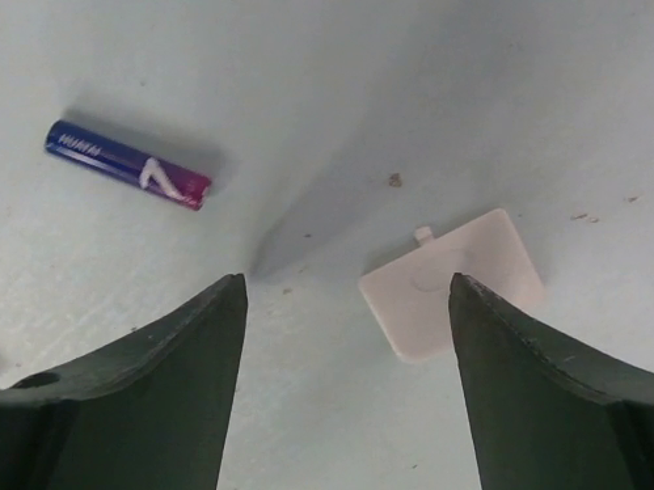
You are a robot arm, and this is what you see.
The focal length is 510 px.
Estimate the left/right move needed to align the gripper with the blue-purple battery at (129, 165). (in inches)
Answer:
left by 2.3
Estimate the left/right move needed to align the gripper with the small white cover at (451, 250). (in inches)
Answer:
right by 1.3
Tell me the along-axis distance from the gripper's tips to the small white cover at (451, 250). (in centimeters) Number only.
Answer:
1.1
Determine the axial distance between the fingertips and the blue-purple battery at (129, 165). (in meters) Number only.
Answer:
0.018
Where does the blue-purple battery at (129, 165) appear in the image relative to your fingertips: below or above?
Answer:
above
